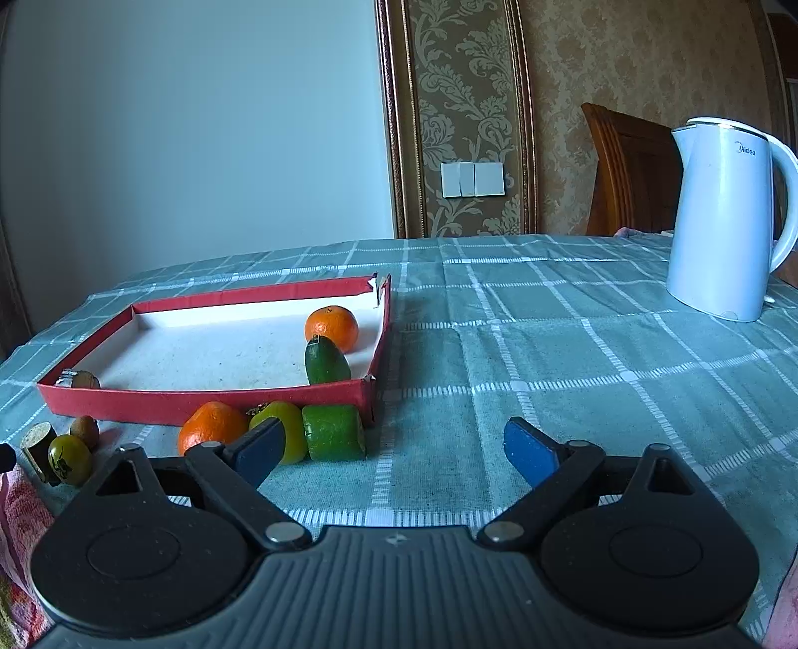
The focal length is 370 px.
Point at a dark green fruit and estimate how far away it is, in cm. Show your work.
Position in the image: (325, 363)
Opposite edges: (305, 361), (343, 356)
Apparent size = √((343 − 305)² + (361 − 356)²) = 38 px
Real size ≈ 2.6 cm
Distance = focal length × real size / apparent size = 370 × 2.6 / 38 = 25.3 cm
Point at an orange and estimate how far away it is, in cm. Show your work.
Position in the image: (333, 323)
Opposite edges: (308, 318), (358, 335)
Apparent size = √((358 − 308)² + (335 − 318)²) = 53 px
Real size ≈ 4.4 cm
Distance = focal length × real size / apparent size = 370 × 4.4 / 53 = 30.7 cm
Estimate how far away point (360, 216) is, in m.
0.942
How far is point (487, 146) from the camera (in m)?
0.861
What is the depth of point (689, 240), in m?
0.333
